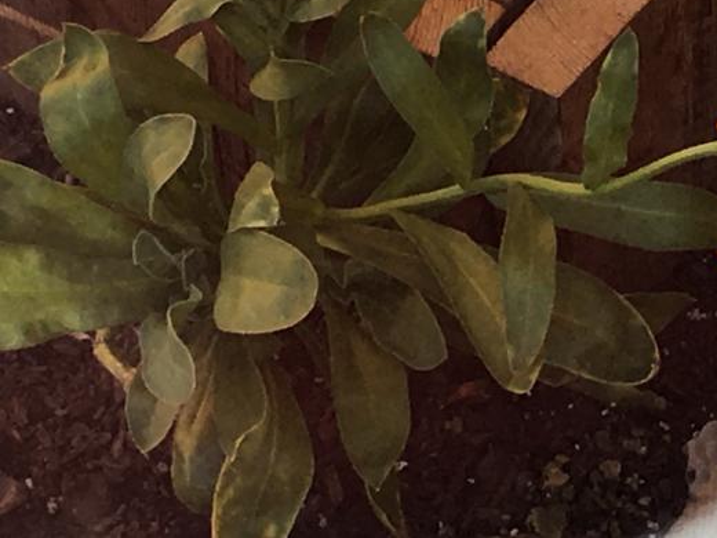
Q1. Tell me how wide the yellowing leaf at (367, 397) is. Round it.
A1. Somewhere near 3 centimeters.

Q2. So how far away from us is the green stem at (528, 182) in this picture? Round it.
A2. 78 centimeters.

